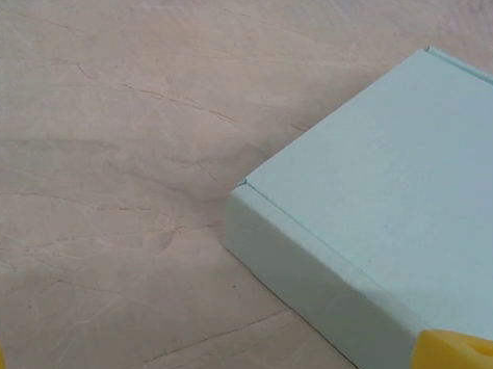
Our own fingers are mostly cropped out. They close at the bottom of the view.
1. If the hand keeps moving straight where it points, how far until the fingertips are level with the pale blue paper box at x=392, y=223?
0.056m
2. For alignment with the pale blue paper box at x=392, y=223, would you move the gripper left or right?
right
